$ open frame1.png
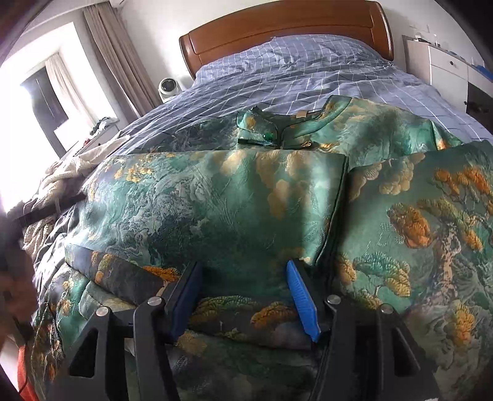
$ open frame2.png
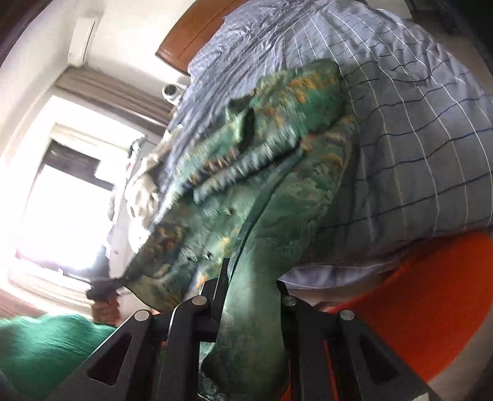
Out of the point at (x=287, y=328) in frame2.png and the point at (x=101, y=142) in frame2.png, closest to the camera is the point at (x=287, y=328) in frame2.png.
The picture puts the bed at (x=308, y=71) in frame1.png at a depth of 0.547 meters.
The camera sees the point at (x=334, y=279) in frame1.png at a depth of 0.091 meters.
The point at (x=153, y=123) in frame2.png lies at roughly 2.230 meters from the camera.
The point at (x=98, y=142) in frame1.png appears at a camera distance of 1.551 meters.
